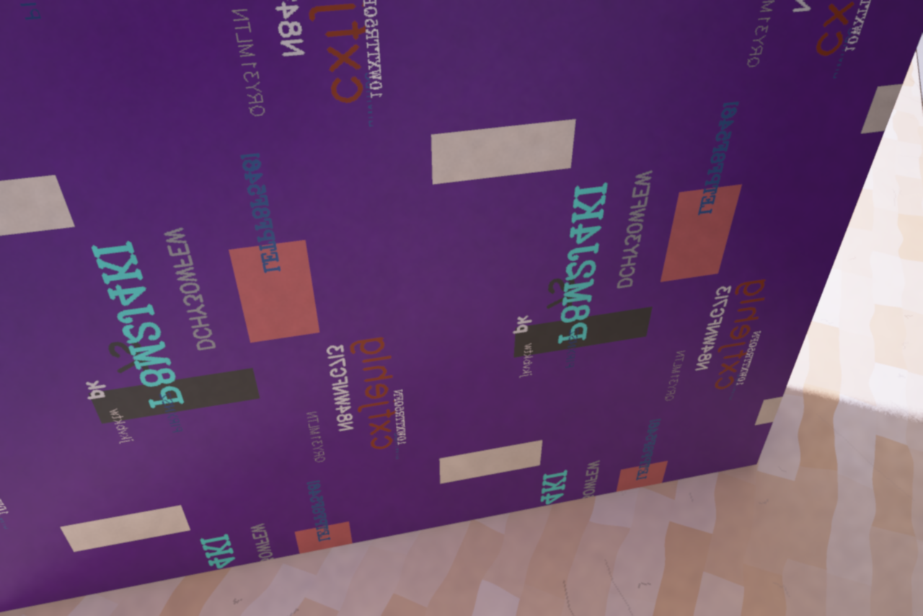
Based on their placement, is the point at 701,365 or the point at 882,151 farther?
the point at 882,151

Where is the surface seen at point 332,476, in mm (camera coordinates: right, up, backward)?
(-43, -56, -260)

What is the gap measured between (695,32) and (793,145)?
5.0 cm

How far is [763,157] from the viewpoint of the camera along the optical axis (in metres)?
0.216

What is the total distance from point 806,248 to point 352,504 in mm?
171

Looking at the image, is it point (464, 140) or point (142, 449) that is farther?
point (142, 449)

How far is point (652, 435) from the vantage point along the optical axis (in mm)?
286

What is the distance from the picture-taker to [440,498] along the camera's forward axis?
0.923ft

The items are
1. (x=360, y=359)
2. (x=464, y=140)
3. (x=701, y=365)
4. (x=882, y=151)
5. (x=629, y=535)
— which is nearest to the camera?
(x=464, y=140)

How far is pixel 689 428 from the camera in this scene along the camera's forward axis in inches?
11.37

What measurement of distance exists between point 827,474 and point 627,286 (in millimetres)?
142

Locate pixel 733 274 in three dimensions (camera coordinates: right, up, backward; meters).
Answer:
(0.084, 0.010, -0.242)

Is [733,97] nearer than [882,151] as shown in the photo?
Yes

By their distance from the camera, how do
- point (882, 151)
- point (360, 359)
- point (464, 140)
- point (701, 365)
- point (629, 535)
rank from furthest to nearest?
point (882, 151) → point (629, 535) → point (701, 365) → point (360, 359) → point (464, 140)

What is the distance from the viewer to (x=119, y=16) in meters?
0.156

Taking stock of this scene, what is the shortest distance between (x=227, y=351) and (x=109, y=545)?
0.092 meters

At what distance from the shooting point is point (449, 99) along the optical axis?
0.184 metres

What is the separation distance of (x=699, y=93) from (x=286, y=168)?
10.4 cm

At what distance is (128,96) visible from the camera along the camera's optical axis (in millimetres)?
167

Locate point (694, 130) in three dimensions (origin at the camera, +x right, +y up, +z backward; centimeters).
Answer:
(6.1, 4.6, -20.5)

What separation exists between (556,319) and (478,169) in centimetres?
6.0

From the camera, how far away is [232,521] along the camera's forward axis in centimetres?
26.3

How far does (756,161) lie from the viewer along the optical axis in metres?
0.216
